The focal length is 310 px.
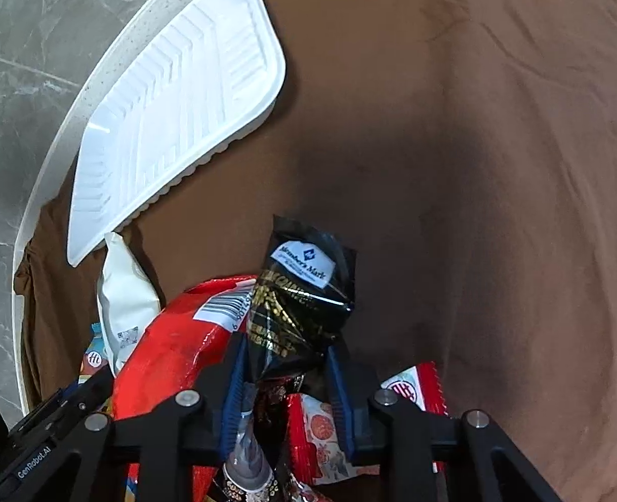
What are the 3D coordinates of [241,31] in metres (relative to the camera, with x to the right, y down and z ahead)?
(-0.047, -0.166, 0.188)

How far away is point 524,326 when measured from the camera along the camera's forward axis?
8.9 cm

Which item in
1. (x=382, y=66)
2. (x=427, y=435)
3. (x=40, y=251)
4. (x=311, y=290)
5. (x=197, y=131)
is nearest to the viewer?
(x=427, y=435)

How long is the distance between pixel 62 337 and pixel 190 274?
0.310 m

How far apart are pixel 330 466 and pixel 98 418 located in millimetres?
82

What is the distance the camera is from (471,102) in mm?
106

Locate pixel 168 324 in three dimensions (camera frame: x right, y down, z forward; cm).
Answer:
(-6.2, 3.3, 12.6)

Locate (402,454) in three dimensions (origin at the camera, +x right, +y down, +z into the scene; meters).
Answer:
(0.022, 0.044, 0.055)

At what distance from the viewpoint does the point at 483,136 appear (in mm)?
103

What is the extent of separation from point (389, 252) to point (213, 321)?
0.254ft

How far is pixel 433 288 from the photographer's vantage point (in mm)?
110

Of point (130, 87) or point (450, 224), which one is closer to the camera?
point (450, 224)

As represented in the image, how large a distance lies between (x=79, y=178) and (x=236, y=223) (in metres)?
0.242

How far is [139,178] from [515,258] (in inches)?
10.75

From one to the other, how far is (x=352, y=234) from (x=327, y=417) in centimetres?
7.6

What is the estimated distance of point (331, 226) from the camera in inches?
5.37

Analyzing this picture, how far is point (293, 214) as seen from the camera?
0.486ft

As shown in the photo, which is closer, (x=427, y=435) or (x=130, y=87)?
(x=427, y=435)

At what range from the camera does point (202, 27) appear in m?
0.215

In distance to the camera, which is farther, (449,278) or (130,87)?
(130,87)

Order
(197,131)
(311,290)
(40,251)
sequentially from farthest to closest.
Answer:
(40,251)
(197,131)
(311,290)

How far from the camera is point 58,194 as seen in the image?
363 millimetres

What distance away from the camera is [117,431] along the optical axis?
59 millimetres
